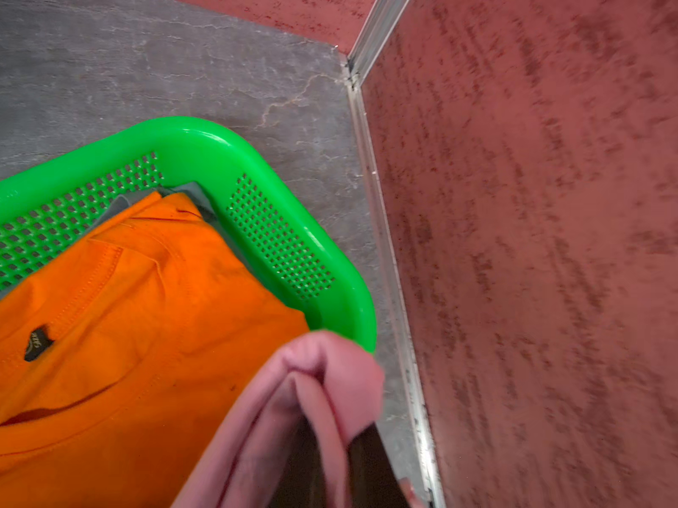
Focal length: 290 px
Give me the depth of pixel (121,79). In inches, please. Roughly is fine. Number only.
13

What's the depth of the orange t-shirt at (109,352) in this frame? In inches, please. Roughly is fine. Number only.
9

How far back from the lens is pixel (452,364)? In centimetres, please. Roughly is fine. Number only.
37

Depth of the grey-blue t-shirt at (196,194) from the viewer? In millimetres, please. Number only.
287

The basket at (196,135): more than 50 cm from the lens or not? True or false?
False

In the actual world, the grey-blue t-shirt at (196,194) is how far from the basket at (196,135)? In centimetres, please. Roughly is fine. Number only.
6

